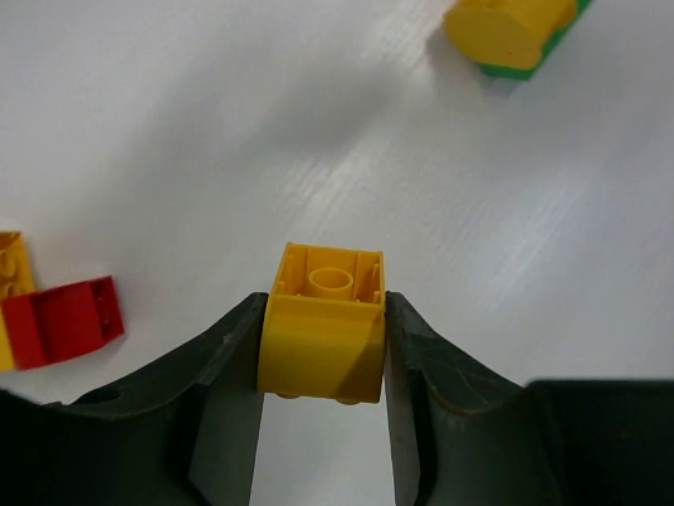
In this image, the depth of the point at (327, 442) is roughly 282 millimeters.
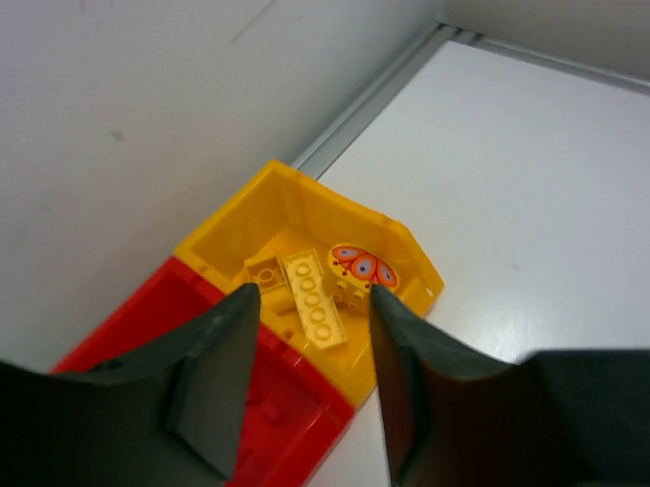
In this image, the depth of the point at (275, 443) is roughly 299 millimeters.
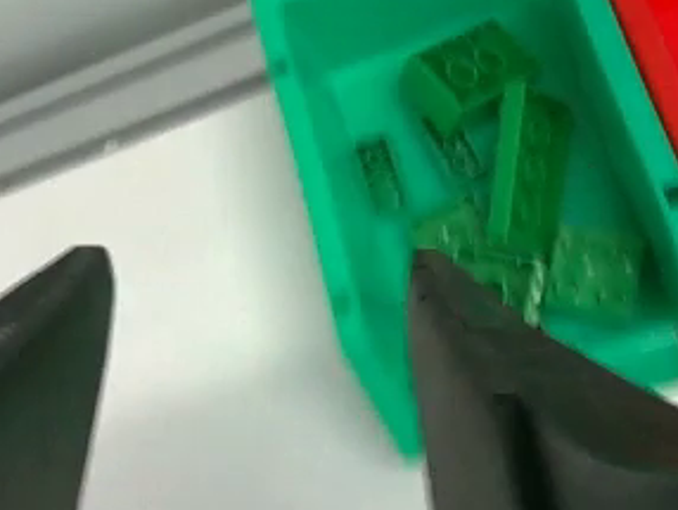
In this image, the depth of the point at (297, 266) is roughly 400 millimeters.
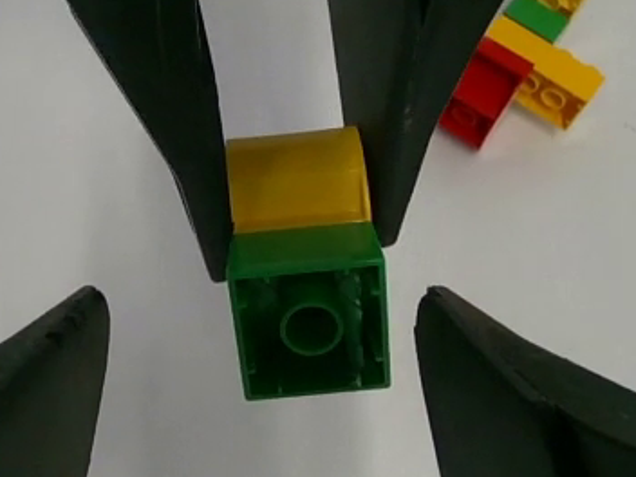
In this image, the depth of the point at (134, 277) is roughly 361 millimeters.
